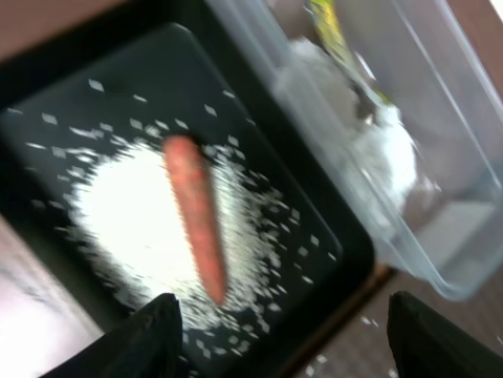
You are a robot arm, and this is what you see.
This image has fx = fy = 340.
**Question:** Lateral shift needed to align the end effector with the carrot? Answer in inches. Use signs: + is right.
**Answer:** -2.5

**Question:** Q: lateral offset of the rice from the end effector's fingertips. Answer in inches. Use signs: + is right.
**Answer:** -4.4

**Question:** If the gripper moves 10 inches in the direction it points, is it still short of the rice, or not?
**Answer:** no

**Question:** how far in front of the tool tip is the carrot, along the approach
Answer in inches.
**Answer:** 5.6

